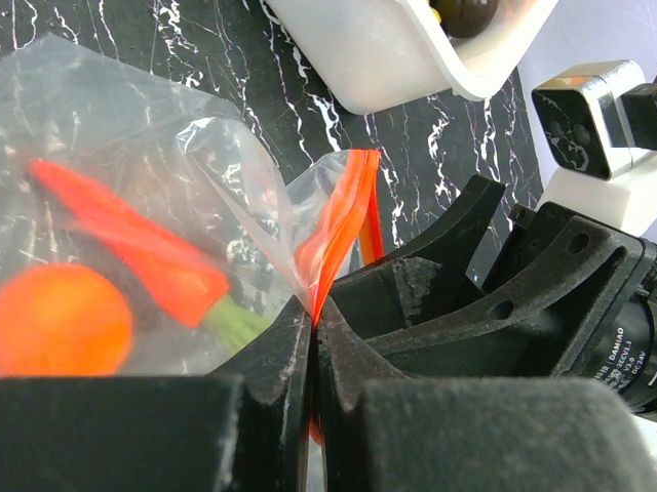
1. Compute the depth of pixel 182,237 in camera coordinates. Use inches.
11.1 inches
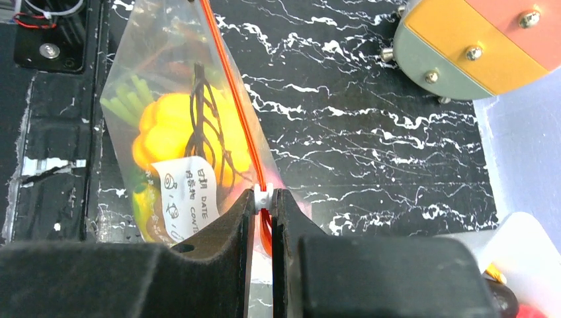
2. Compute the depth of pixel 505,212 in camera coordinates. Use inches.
22.8 inches
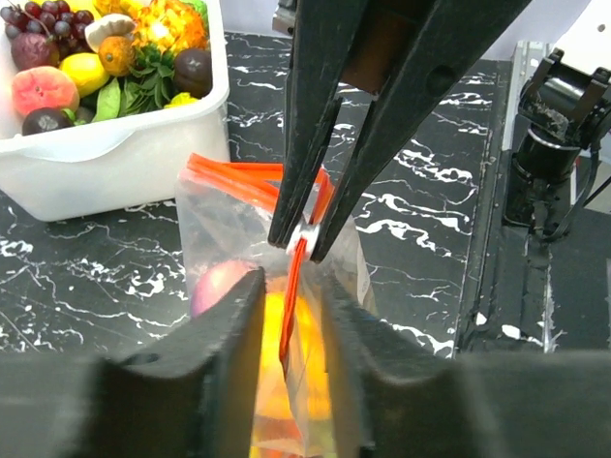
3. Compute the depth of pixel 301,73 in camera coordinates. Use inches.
5.0 inches
